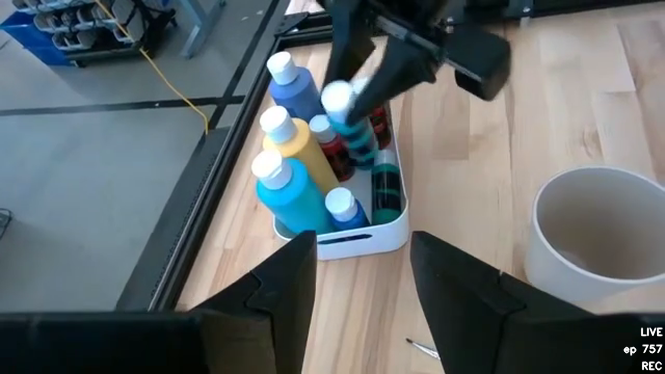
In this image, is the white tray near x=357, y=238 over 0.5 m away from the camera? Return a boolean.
False
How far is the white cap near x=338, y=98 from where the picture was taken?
Roughly 0.27 m
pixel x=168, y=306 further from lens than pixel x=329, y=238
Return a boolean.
True
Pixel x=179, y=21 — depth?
Roughly 2.83 m
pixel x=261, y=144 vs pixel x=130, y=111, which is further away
Pixel x=130, y=111
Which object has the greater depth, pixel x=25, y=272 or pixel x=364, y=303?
Pixel x=25, y=272
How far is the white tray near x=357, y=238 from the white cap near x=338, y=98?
Roughly 0.14 m
